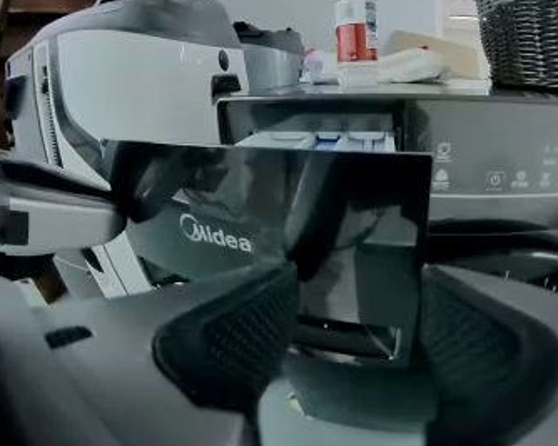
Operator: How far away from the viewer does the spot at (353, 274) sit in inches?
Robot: around 4.3 inches
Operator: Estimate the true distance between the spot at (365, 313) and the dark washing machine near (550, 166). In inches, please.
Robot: around 8.6 inches
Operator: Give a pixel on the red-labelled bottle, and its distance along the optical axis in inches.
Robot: (355, 9), 9.4 inches
